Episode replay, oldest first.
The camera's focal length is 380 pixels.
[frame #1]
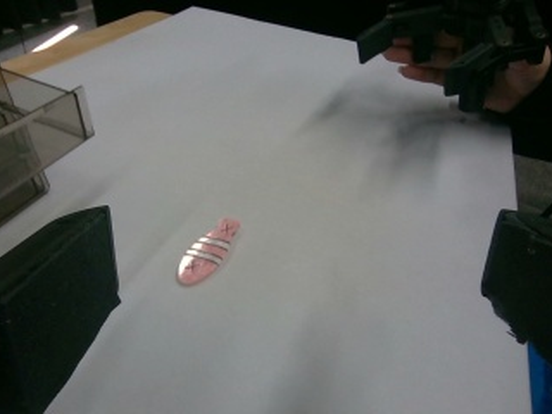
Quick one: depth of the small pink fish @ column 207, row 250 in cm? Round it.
25 cm.
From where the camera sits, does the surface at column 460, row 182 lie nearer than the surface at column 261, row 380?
Nope.
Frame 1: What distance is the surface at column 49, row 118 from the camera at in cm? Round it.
18 cm.
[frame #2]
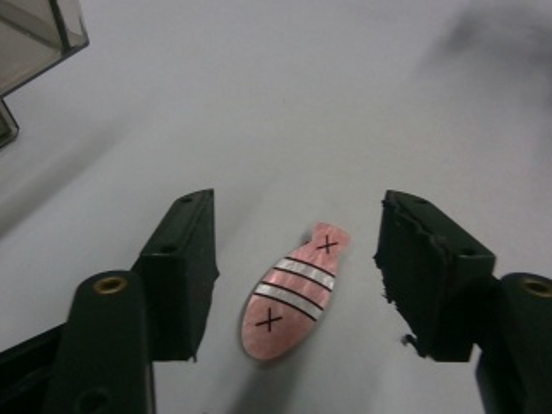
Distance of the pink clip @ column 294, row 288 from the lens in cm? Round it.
14 cm.
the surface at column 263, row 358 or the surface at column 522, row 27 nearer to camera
The surface at column 263, row 358.
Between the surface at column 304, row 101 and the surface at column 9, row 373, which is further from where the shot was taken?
The surface at column 304, row 101.
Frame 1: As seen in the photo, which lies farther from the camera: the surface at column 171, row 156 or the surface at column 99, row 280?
The surface at column 171, row 156.
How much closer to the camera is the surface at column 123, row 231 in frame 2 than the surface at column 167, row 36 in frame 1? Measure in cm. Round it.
38 cm.
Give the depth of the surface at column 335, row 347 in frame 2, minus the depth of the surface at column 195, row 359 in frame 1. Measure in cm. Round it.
-6 cm.
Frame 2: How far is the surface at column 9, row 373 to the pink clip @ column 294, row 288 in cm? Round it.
9 cm.
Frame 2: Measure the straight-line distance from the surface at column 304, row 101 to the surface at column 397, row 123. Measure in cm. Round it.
5 cm.
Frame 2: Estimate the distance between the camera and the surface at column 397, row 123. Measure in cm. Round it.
20 cm.
